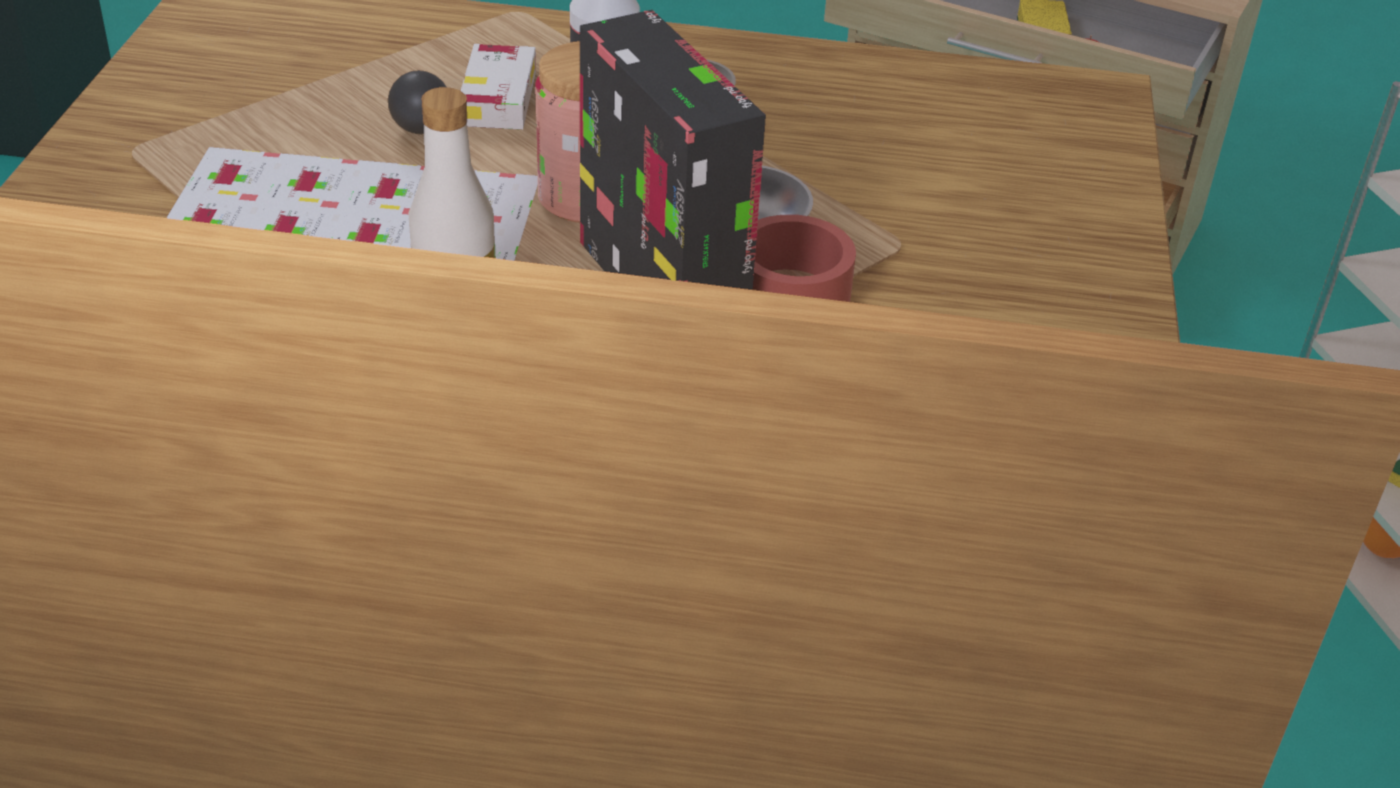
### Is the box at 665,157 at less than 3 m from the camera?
yes

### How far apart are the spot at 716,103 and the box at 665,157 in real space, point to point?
0.05 m

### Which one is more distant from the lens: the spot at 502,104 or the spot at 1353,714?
the spot at 1353,714

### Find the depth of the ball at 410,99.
1.50 m

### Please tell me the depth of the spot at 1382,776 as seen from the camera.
2.17 m

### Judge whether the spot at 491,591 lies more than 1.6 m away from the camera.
no

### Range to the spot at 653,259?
1.29 m

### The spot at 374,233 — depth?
1.42 m

